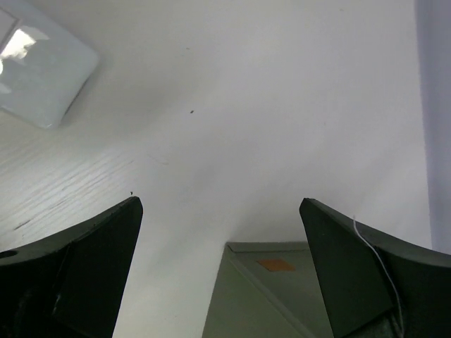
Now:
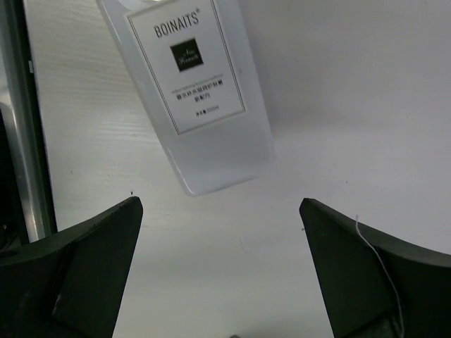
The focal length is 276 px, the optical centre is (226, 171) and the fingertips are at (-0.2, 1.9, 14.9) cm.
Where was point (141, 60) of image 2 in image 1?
out of view
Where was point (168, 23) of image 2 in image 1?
out of view
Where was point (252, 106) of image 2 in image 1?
[23, 13]
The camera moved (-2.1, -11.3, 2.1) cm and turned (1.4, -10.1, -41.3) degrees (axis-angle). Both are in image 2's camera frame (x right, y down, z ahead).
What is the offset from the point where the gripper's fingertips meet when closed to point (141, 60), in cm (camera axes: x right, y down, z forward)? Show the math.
Match in image 1: out of view, so can't triangulate
Depth by eye ≈ 15.3 cm
Right of the camera = (x - centre x) * depth / focal length = (141 - 226) * 15.3 / 276 = -4.7 cm
Down from the camera = (y - centre y) * depth / focal length = (60 - 171) * 15.3 / 276 = -6.2 cm
From the fingertips = (right, down, depth) - fingertips = (-4.7, -6.2, 15.3) - (-0.2, 1.9, 14.9) = (-4.5, -8.1, 0.4) cm
Would closing now pinch that exact spot? no
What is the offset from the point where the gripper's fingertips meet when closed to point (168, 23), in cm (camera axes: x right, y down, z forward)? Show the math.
Match in image 1: out of view, so can't triangulate
Depth by eye ≈ 14.6 cm
Right of the camera = (x - centre x) * depth / focal length = (168 - 226) * 14.6 / 276 = -3.1 cm
Down from the camera = (y - centre y) * depth / focal length = (23 - 171) * 14.6 / 276 = -7.8 cm
From the fingertips = (right, down, depth) - fingertips = (-3.1, -7.8, 14.6) - (-0.2, 1.9, 14.9) = (-2.9, -9.7, -0.3) cm
Would closing now pinch that exact spot? no
